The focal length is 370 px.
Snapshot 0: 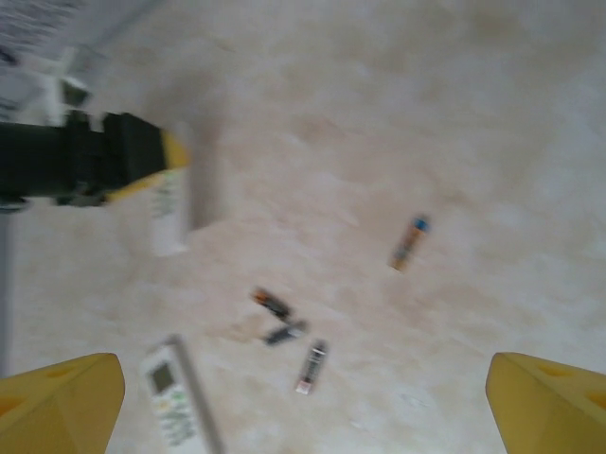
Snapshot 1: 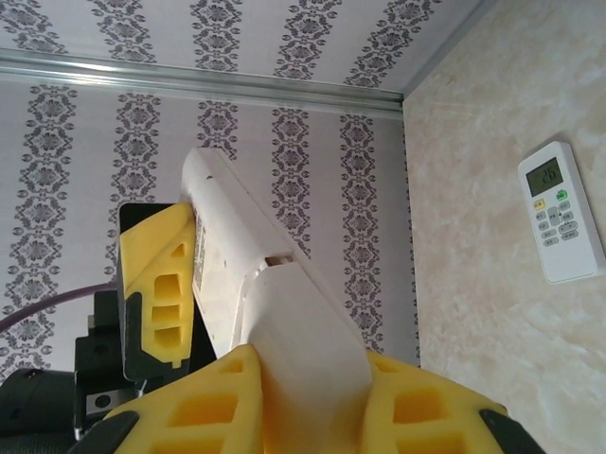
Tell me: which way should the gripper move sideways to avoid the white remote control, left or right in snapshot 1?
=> left
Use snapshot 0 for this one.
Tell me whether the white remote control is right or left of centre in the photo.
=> left
